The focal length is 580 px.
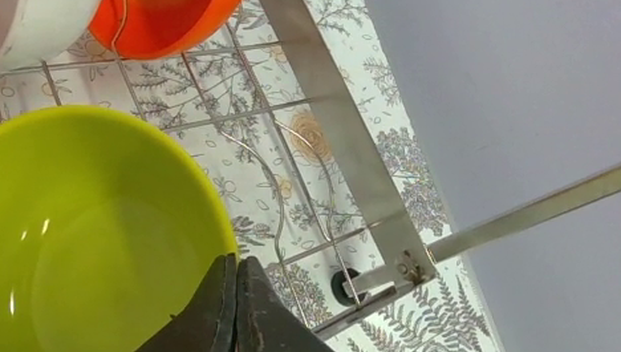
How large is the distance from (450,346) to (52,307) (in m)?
0.301

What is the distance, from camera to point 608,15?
43.1 cm

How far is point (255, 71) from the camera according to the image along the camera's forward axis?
39.6cm

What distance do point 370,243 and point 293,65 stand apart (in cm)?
13.4

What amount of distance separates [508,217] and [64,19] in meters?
0.214

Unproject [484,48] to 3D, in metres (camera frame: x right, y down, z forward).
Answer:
(0.143, -0.106, 0.499)

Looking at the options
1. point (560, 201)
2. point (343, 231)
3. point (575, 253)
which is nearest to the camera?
point (560, 201)

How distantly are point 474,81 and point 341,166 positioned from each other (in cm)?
22.4

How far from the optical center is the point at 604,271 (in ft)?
1.460

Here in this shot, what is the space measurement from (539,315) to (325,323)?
9.19 inches

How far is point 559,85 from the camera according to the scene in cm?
45.8

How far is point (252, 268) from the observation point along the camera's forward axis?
122mm

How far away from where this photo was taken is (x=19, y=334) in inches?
6.85

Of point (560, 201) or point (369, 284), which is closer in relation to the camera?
point (560, 201)

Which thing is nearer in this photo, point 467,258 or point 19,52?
point 19,52

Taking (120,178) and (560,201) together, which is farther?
(560,201)

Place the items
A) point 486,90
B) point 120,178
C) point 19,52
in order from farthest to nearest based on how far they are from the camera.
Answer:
point 486,90
point 19,52
point 120,178

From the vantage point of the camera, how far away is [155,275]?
17.4cm

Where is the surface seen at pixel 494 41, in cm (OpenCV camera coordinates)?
(14.9, -11.0, 49.4)

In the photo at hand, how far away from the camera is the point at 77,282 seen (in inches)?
6.97

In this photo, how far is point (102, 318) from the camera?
0.176 meters

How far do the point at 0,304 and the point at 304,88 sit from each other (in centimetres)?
21.5

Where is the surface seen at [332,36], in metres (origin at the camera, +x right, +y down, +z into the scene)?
(0.016, -0.111, 0.463)
